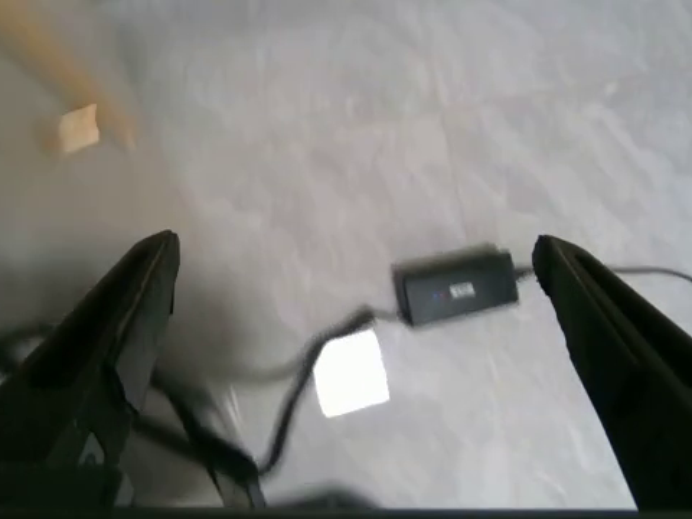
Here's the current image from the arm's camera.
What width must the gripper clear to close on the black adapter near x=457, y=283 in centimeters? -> 10.8 cm
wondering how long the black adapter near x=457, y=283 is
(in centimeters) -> 21.0 cm
